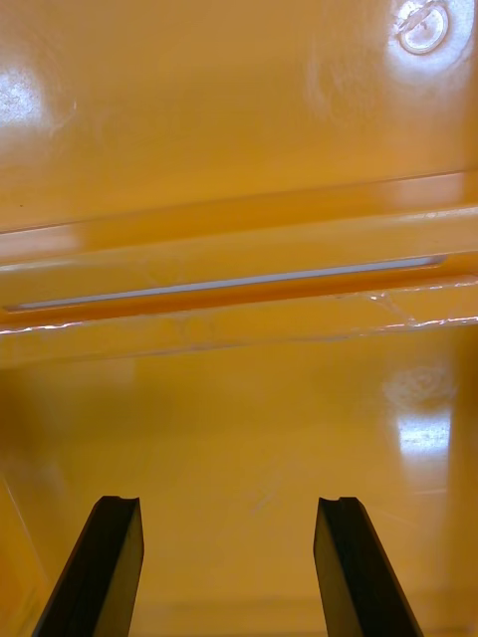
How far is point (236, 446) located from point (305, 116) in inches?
6.84

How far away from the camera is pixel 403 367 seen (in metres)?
0.206

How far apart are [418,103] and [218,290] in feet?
0.395

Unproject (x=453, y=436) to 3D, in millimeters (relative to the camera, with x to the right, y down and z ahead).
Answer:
(126, 67, 221)

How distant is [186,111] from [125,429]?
16.9 cm

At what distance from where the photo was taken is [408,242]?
119mm

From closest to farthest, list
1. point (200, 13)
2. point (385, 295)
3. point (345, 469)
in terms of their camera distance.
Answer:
point (385, 295) < point (200, 13) < point (345, 469)

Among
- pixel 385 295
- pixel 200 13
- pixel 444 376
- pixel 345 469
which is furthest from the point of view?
pixel 345 469

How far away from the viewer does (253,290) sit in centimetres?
12.6

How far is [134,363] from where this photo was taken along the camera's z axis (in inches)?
8.30

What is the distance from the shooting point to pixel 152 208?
0.180 m

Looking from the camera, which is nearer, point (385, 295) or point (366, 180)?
point (385, 295)

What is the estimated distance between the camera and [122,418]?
0.734 feet

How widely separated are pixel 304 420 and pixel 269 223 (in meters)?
0.132

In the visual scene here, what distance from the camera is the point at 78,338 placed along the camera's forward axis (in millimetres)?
134

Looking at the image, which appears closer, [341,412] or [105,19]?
[105,19]

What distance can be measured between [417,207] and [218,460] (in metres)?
0.175

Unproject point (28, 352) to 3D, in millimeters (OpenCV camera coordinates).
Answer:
(-71, 12, 137)

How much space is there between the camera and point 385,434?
22.2 cm

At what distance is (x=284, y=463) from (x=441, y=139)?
0.604 feet

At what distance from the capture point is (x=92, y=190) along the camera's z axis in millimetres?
179

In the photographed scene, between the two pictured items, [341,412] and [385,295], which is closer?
[385,295]

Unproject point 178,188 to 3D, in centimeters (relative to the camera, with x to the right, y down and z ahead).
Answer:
(-2.3, -5.9, 17.7)
